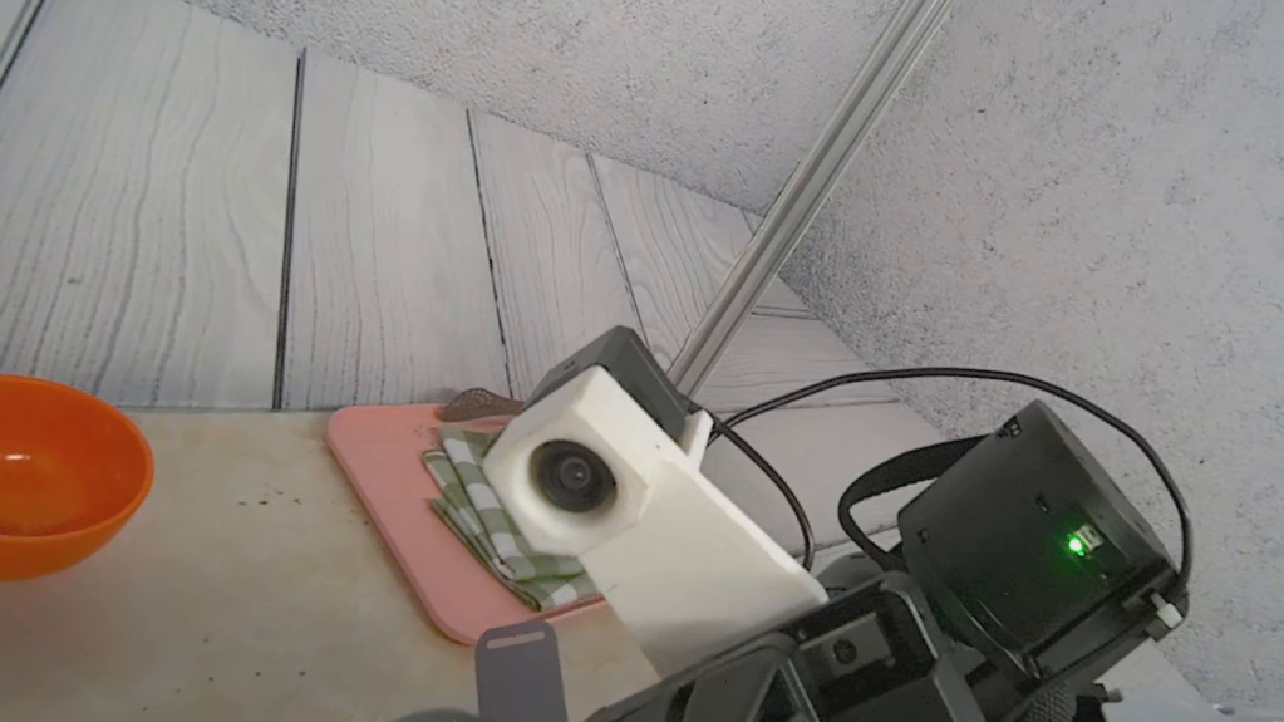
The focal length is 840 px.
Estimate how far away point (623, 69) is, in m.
0.77
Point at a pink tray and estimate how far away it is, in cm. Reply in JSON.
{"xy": [378, 441], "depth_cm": 63.2}
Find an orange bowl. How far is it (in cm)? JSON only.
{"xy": [10, 467], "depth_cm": 43.7}
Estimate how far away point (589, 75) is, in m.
0.76
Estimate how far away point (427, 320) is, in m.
0.68
